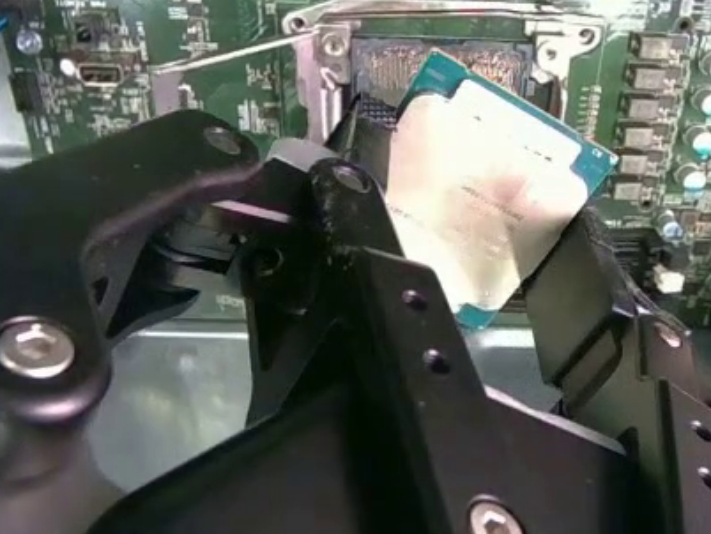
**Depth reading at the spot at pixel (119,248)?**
3.5 inches

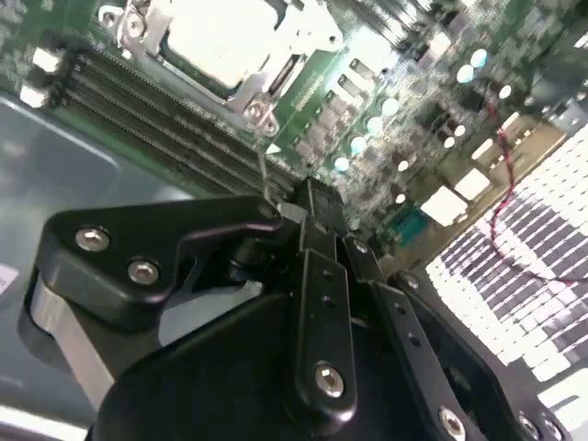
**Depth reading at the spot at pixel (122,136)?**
8.1 inches

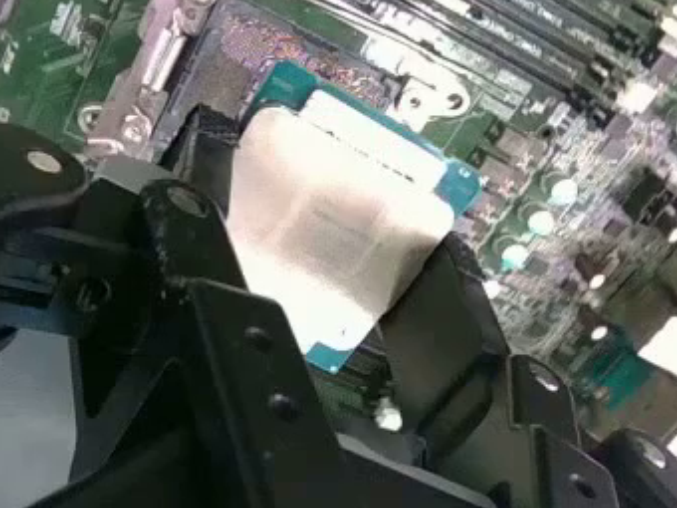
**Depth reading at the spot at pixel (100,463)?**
3.9 inches

